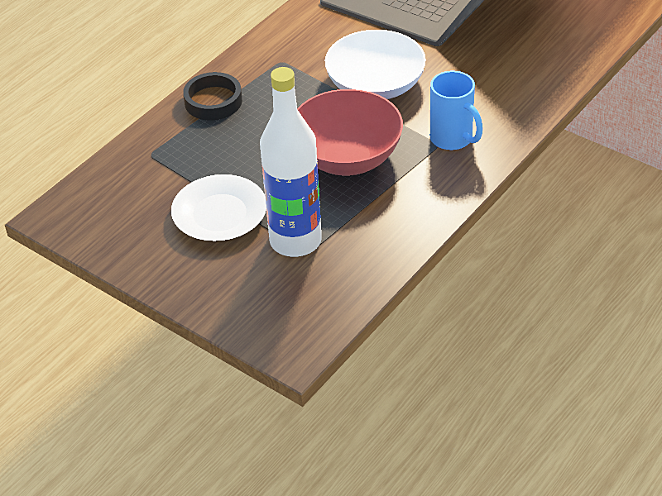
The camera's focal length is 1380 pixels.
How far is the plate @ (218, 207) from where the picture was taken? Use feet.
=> I'd estimate 6.7 feet.
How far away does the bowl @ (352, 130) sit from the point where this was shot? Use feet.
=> It's roughly 7.0 feet from the lens.
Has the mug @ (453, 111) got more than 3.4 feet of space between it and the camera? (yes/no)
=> Yes
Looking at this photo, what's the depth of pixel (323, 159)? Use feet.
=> Estimated at 6.6 feet.
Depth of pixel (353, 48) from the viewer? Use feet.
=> Looks like 7.4 feet.
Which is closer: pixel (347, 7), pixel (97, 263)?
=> Pixel (97, 263) is closer to the camera.
